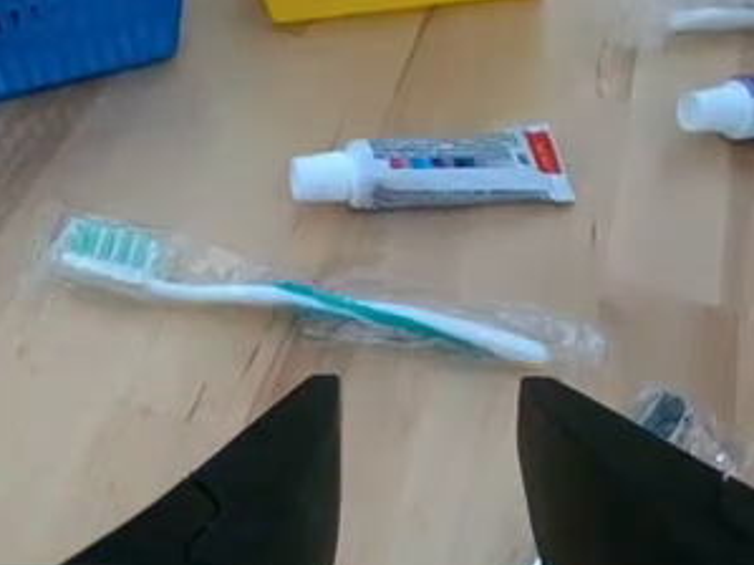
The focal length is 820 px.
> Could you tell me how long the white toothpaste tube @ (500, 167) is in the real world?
The longest visible dimension of the white toothpaste tube @ (500, 167) is 10.0 centimeters.
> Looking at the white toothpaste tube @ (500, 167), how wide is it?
The estimated width of the white toothpaste tube @ (500, 167) is 2.3 centimeters.
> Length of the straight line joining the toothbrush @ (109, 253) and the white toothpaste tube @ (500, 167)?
Measured point to point, the toothbrush @ (109, 253) and the white toothpaste tube @ (500, 167) are 13.7 centimeters apart.
